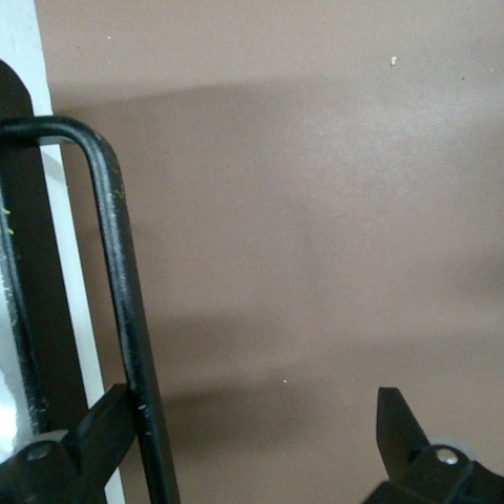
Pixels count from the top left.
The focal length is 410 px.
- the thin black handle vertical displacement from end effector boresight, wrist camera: 0.11 meters up
